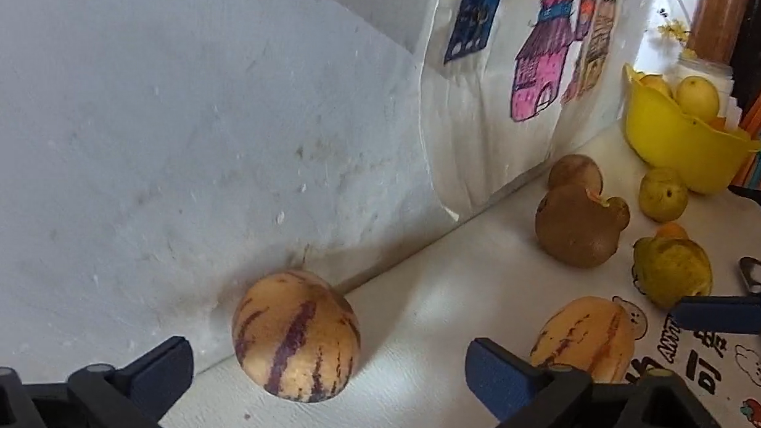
If the camera had to face away from the yellow bowl near (x=686, y=137), which way would it rotate, left or right? Answer: left
With the gripper at the image centre, which of its sides is more likely to bump the yellow bowl near (x=686, y=137), left or right? Answer: right
